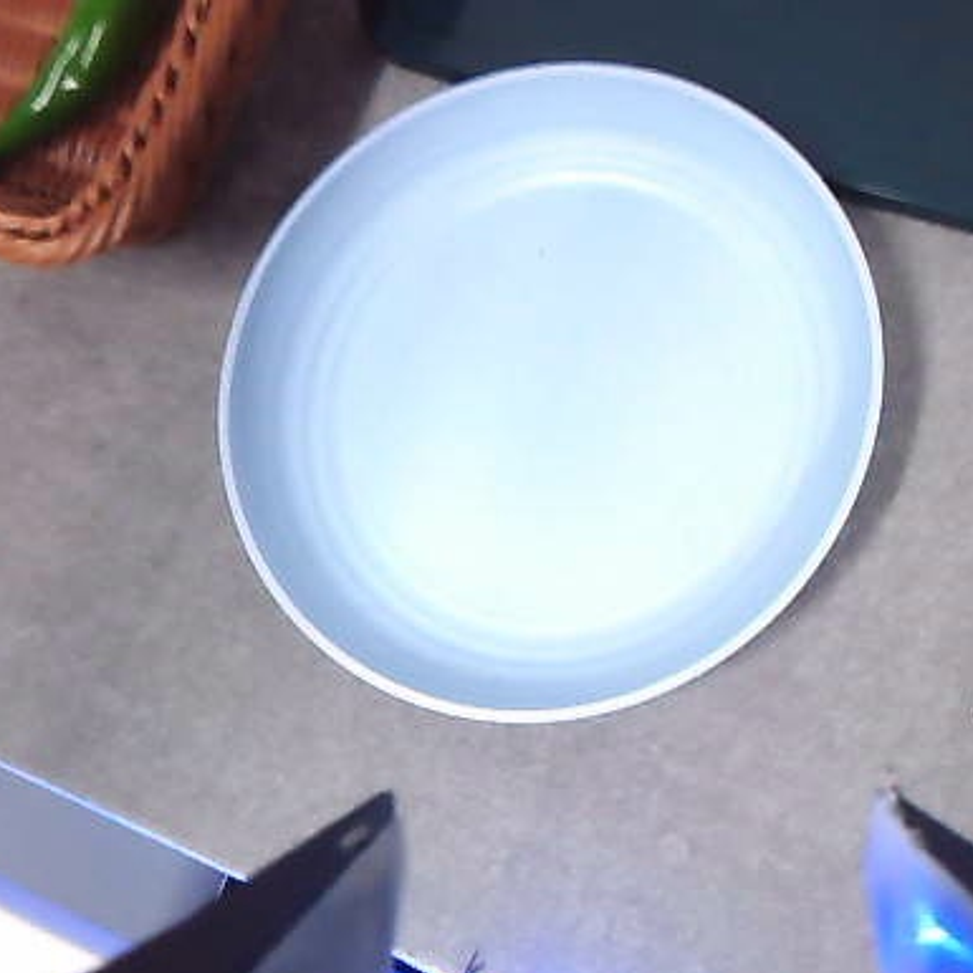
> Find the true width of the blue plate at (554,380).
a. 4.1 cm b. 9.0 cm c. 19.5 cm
c
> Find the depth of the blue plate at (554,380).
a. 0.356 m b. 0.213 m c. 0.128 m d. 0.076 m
a
